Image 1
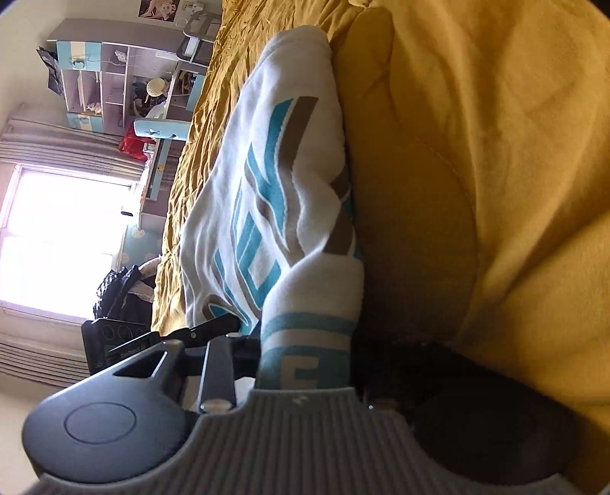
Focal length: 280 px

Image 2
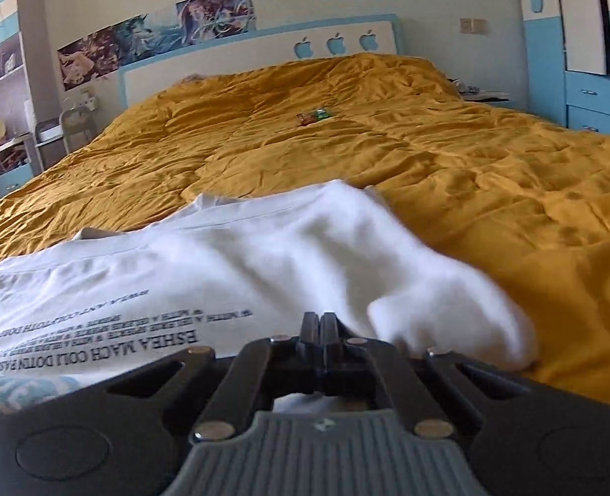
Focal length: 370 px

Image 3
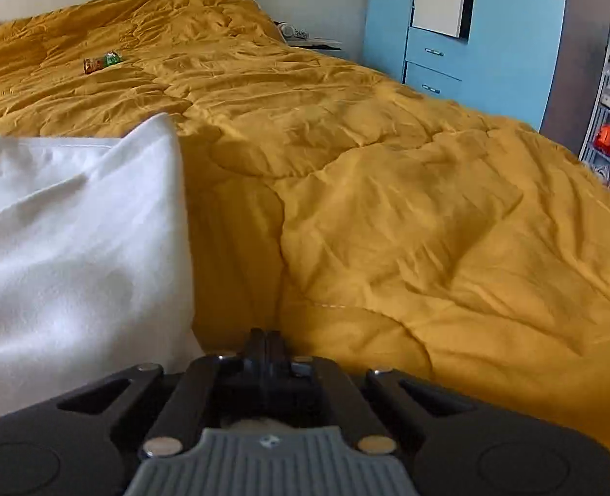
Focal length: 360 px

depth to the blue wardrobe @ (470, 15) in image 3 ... 1.11 metres
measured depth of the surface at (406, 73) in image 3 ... 1.57 metres
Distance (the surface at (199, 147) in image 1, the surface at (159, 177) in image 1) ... 1.72 metres
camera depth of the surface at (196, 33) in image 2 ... 1.70 metres
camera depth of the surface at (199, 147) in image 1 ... 0.52 metres
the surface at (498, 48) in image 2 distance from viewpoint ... 1.69 metres
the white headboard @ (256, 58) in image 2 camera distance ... 1.72 metres
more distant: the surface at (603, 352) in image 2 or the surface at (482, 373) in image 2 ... the surface at (603, 352) in image 2
